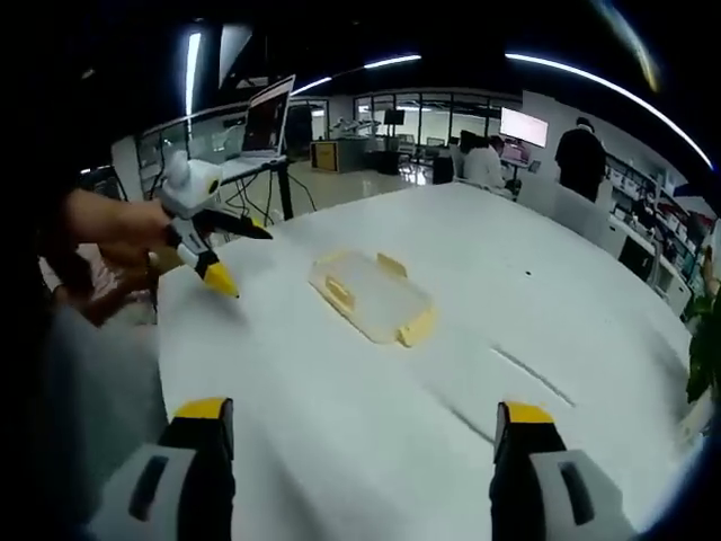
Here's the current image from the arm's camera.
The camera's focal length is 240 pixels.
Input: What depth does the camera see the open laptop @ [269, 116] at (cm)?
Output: ~50.5 cm
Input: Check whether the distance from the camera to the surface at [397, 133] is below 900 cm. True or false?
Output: true
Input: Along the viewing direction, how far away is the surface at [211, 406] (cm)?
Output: ~8.2 cm
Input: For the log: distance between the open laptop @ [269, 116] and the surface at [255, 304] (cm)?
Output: ~56.1 cm
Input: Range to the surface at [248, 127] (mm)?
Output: ~623 mm
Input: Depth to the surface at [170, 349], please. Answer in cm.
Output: ~23.6 cm
